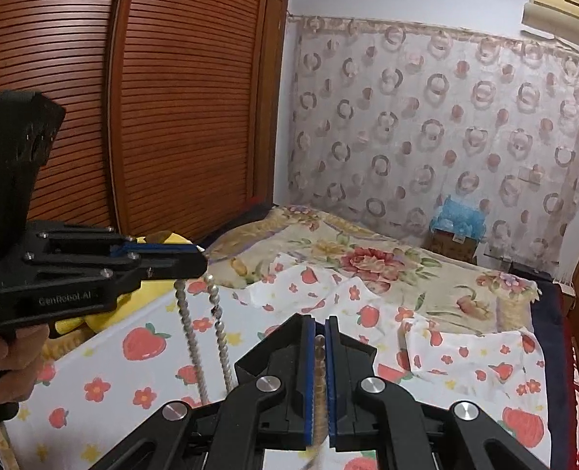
Question: Which has the lower depth value, the spot at pixel (x=259, y=418) or the spot at pixel (x=573, y=196)? Use a full sentence.
Answer: The nearer to the camera, of the spot at pixel (x=259, y=418) and the spot at pixel (x=573, y=196), is the spot at pixel (x=259, y=418).

Question: What distance separates the strawberry-print cloth at (x=127, y=386) from the camera? Use a full sentence.
Answer: From the lens, the strawberry-print cloth at (x=127, y=386) is about 33.4 cm away.

Question: Tell me which of the spot at pixel (x=572, y=320) and the spot at pixel (x=181, y=405) sits nearer to the lens. Use a full sentence.
Answer: In this photo, of the spot at pixel (x=572, y=320) and the spot at pixel (x=181, y=405), the one closer to the camera is the spot at pixel (x=181, y=405).

Question: The spot at pixel (x=125, y=288) is how far from the camera? Use a full sentence.
Answer: Looking through the camera, the spot at pixel (x=125, y=288) is about 12.8 cm away.

